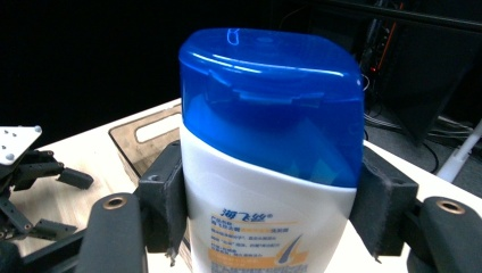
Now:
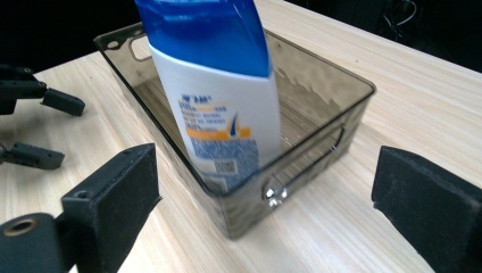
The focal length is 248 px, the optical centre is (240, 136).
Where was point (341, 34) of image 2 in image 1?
hidden
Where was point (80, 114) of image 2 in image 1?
[87, 187]
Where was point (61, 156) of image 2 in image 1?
[75, 229]
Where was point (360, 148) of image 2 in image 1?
hidden
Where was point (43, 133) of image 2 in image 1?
[53, 205]
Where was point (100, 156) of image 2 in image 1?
hidden
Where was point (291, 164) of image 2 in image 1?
hidden
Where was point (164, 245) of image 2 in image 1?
out of view
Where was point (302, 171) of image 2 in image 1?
hidden
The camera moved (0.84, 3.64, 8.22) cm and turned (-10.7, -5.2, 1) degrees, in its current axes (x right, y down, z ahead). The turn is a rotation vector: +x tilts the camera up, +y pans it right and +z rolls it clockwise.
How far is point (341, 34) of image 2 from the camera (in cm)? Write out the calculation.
Same point in image 1: hidden, so can't triangulate
Depth by eye ≈ 40.1 cm
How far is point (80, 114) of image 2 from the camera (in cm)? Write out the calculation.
Same point in image 1: (87, 187)
Lens distortion: small
With the camera's turn undone = (87, 187) rotated by (10.7, 5.2, -1) degrees = (120, 141)
Shift in x = 120 - 80 = 40 px
Pixels from centre = 120 - 240 = -120 px
Depth = (focal length · move right - pixels from centre · move ahead) / shift = (248 · 0.84 - (-120) · 8.22) / 40 = (208.32 - (-986.4)) / 40 = 1194.72 / 40 = 29.9 cm
